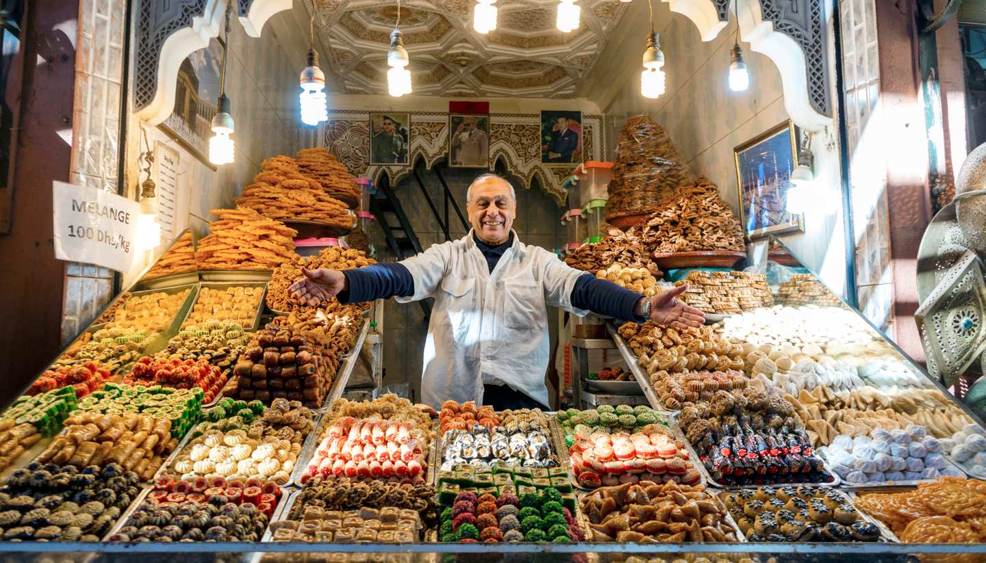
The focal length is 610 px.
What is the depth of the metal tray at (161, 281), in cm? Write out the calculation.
Endpoints: (132, 288), (199, 279)
Actual size ≈ 33.4 cm
Apparent size = sqrt((199 - 132)^2 + (288 - 279)^2) = 68 px
Distance = focal length * actual size / apparent size = 610 * 33.4 / 68 = 299.6 cm
